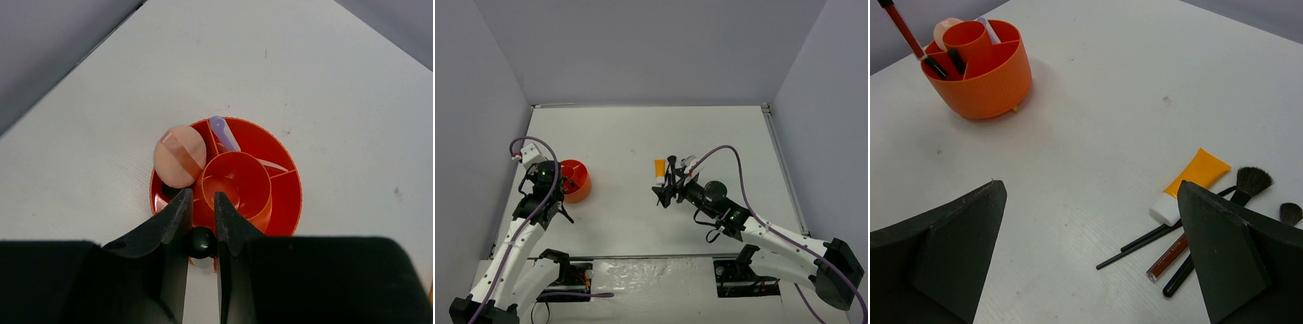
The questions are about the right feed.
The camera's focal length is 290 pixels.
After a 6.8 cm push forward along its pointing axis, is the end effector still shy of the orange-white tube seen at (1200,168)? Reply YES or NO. YES
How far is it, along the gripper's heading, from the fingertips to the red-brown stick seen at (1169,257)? 3.0 cm
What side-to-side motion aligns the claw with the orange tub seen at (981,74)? left 15.7 cm
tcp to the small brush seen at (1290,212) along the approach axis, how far 7.3 cm
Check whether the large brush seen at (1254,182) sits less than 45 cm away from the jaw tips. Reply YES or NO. YES
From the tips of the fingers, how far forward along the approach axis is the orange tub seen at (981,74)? 26.8 cm
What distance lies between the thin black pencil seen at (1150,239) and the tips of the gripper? 20.5 cm
